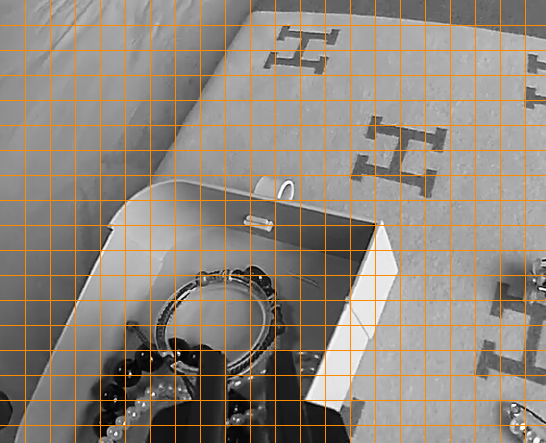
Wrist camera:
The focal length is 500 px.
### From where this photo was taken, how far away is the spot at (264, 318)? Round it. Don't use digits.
twenty-three centimetres

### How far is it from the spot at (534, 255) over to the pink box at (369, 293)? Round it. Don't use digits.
eight centimetres

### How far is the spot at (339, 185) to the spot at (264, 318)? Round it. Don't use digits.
eight centimetres

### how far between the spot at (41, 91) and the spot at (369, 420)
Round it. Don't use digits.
sixty-eight centimetres

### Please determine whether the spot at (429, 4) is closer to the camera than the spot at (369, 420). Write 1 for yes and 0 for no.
0

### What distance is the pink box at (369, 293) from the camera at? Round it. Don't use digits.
twenty centimetres

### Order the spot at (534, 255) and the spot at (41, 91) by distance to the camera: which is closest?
the spot at (534, 255)

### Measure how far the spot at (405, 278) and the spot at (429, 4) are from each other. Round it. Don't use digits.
twenty centimetres

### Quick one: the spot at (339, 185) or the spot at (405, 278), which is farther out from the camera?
the spot at (339, 185)

